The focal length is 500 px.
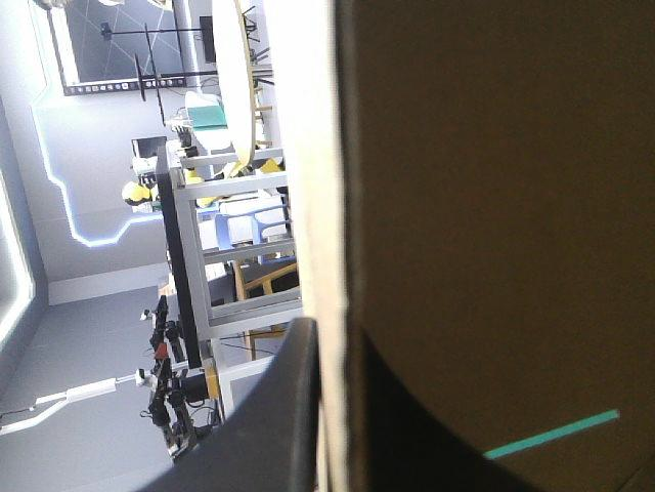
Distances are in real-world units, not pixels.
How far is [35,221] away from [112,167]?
1.06 meters

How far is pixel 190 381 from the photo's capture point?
8.754 ft

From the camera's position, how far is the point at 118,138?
5.93 metres

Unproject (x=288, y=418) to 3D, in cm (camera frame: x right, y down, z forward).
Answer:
(-0.5, 2.9, 7.6)

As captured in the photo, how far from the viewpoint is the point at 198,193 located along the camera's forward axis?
2.26 meters

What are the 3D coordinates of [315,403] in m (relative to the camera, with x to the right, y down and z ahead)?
(-0.001, 0.032, 0.089)

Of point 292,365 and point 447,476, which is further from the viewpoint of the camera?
point 292,365

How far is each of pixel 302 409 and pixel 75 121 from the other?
253.89 inches

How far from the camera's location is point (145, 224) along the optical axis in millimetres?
6183

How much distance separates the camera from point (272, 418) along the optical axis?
76 mm

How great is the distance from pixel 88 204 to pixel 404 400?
652.6 centimetres

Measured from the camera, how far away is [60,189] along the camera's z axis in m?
5.88

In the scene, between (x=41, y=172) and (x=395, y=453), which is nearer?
(x=395, y=453)

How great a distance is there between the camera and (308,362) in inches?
3.71

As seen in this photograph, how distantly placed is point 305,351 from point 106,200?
21.213ft

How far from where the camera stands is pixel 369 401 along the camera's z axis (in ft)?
0.27

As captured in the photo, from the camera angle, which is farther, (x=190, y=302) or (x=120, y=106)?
(x=120, y=106)
